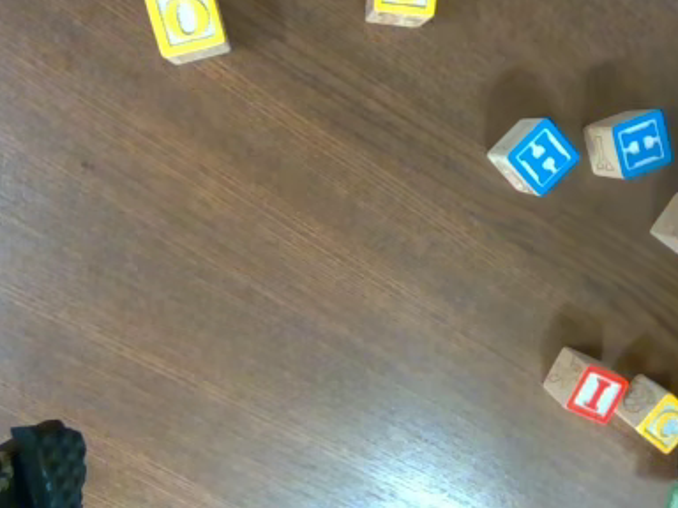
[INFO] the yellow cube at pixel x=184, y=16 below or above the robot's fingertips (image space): above
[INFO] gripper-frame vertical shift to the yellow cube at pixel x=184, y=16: up 2.1 in
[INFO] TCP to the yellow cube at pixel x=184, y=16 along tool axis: 8.3 in
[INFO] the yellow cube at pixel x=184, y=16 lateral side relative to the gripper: left
